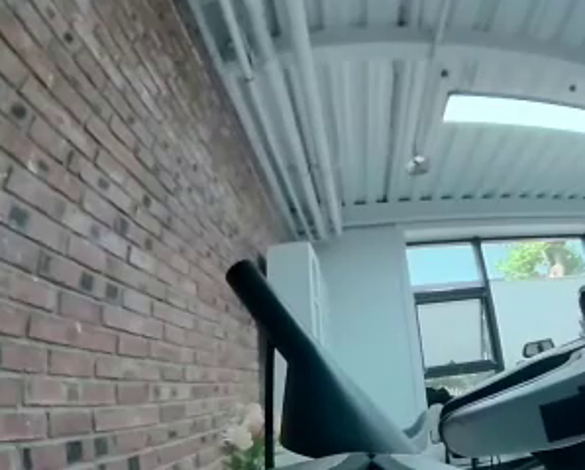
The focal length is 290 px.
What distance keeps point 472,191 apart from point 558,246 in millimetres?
1445

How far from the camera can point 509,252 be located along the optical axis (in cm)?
295.3

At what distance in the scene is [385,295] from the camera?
282.3 cm

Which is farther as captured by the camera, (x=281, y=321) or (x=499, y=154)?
(x=499, y=154)

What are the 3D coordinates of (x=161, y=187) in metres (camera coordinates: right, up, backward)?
(-0.420, 0.160, -0.977)

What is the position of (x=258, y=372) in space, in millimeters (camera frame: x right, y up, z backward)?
(-214, -748, -1545)

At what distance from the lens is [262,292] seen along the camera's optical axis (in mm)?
357

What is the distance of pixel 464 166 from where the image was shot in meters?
2.62

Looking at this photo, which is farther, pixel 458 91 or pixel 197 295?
pixel 458 91

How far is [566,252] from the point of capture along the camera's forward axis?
2764mm

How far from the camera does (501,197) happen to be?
2.94 metres

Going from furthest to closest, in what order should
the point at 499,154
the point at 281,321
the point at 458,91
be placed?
1. the point at 499,154
2. the point at 458,91
3. the point at 281,321

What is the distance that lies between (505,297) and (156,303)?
3382 millimetres

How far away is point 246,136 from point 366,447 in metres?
1.92

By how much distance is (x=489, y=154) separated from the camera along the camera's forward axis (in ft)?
7.97

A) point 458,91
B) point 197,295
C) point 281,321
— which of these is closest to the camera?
point 281,321

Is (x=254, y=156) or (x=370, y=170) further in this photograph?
(x=370, y=170)

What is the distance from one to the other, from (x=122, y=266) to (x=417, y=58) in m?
1.73

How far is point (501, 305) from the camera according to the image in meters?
2.70

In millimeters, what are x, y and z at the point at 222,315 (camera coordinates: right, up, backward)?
(-313, -341, -1281)

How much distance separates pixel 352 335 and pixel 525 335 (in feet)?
6.51

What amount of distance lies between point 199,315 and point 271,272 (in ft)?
2.39

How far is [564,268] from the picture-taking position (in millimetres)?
2686
